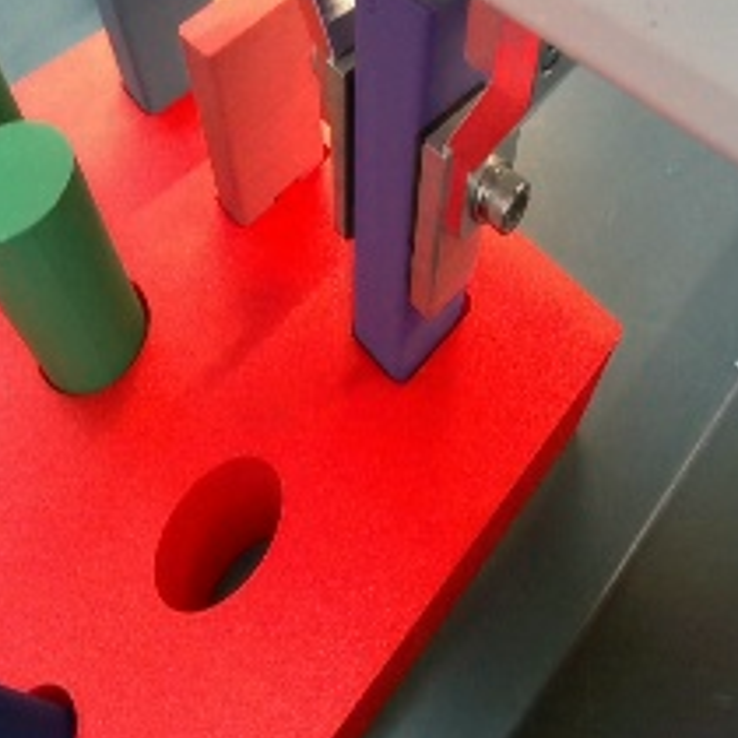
green peg (x, y):
x=50, y=258
point x=286, y=286 distance from viewpoint:
18.0 cm
pixel of the board:
x=455, y=469
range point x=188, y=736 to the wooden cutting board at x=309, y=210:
no wooden cutting board in this image
